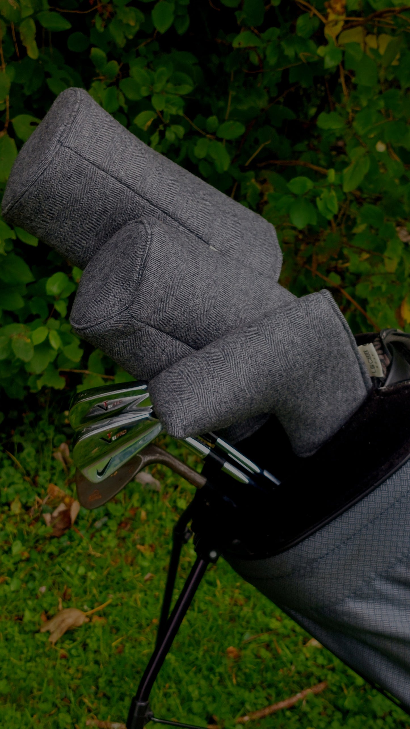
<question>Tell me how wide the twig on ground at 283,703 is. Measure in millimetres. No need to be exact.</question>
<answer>Approx. 8 mm.</answer>
